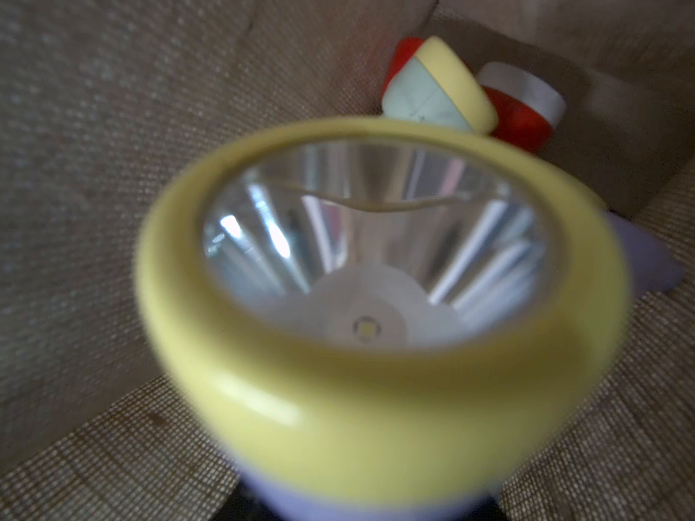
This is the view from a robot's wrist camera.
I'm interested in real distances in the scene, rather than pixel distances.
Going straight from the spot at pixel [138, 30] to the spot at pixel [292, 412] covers 8.2 centimetres.
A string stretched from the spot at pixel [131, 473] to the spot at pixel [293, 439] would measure 10.2 centimetres.
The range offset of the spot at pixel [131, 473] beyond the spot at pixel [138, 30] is 5.9 centimetres.
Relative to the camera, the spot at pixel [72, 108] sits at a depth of 6.3 centimetres.
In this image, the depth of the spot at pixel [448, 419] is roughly 6.6 centimetres.
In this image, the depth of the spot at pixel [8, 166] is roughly 6.1 centimetres.
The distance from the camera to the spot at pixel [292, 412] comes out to 6.6 centimetres.
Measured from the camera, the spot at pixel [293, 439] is 6.5 centimetres away.
